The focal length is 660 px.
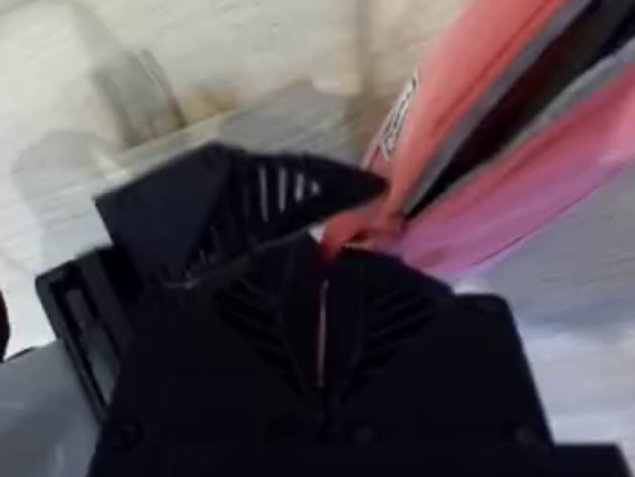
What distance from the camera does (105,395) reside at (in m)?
0.218

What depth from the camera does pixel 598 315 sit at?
32.2cm

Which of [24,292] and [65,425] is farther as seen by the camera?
[24,292]

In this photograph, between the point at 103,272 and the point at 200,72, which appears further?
the point at 200,72

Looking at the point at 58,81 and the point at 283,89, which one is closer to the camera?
the point at 283,89

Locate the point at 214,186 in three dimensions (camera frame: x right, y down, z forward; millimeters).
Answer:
(-35, -18, 226)

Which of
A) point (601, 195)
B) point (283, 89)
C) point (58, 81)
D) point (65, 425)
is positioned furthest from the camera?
point (58, 81)

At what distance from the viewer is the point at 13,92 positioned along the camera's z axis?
14.54 inches

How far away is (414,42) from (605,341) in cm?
17.3

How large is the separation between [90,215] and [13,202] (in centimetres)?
5.3

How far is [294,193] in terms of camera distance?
23.4 cm

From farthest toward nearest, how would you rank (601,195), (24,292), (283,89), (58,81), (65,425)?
1. (24,292)
2. (58,81)
3. (283,89)
4. (601,195)
5. (65,425)

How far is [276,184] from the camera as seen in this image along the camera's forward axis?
234 mm

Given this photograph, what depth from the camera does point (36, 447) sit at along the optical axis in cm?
21.2

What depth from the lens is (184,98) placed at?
34.1 cm

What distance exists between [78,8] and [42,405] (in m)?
0.218

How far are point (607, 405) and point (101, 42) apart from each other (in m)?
0.321

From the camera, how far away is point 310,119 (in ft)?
1.070

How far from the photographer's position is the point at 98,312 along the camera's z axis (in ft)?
0.729

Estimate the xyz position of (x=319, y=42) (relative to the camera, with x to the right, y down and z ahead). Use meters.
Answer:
(0.001, -0.094, 0.310)

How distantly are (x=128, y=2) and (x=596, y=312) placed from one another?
0.279 meters

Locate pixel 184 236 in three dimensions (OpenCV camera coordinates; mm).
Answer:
(-45, -1, 221)

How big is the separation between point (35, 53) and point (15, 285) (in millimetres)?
151
